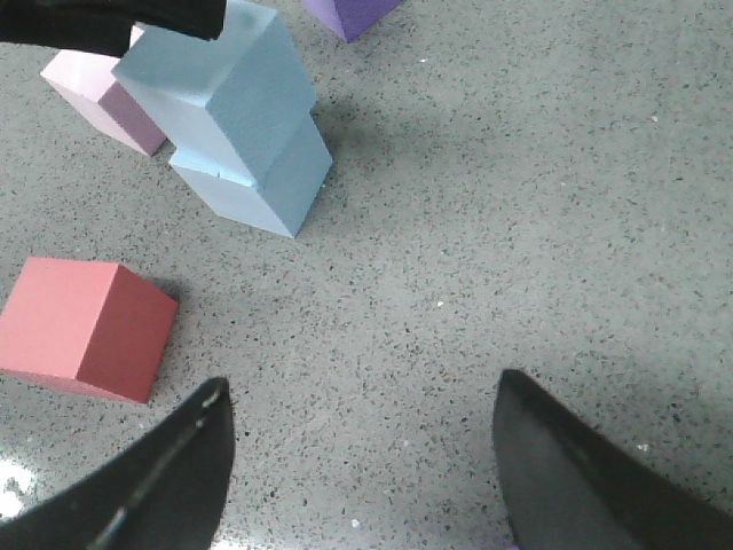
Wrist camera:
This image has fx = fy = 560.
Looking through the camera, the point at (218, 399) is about 103 millimeters away.
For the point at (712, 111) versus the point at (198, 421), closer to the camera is the point at (198, 421).
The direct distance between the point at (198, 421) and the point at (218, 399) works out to 9 millimeters.
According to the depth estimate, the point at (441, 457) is 275 millimeters from the camera.
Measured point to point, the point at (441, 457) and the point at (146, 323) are 176 millimeters apart.
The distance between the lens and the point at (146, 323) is 318 millimeters.
